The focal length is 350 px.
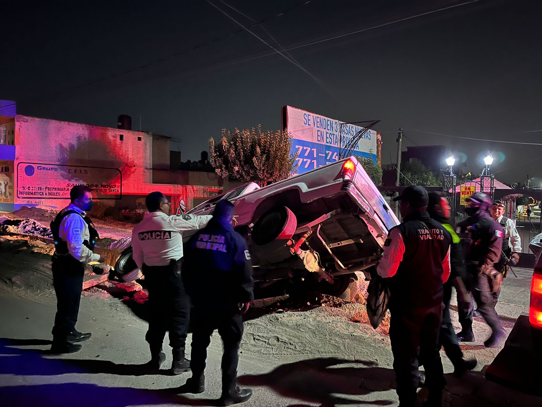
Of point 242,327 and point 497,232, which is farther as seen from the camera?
point 497,232

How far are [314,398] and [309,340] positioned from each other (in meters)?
1.37

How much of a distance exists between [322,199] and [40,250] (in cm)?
804

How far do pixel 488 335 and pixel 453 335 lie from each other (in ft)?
5.56

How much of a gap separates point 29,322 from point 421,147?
70465 millimetres

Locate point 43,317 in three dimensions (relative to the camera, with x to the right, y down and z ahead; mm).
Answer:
(-3174, 1586, 4941)

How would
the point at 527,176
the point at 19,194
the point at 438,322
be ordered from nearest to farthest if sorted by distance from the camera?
the point at 438,322, the point at 19,194, the point at 527,176

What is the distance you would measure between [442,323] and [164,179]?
1097 inches

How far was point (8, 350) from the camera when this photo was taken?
3818mm

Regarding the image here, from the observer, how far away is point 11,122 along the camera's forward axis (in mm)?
22594

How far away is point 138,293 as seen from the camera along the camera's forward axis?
20.5ft

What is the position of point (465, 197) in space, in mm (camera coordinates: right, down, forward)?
(8088, -233, 14742)

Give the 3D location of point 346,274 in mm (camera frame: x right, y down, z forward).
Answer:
(1246, 1173, 5855)

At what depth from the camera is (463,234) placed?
5070mm

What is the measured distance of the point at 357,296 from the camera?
244 inches

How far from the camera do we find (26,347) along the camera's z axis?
3.96 meters

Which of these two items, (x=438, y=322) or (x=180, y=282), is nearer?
(x=438, y=322)

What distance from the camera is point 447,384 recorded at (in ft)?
11.4

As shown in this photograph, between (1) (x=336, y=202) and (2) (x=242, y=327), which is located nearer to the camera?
(2) (x=242, y=327)

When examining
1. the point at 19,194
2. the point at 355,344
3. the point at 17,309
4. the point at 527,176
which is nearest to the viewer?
the point at 355,344

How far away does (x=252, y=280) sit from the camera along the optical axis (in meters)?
3.05

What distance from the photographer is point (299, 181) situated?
4.79m

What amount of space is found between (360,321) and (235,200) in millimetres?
2576
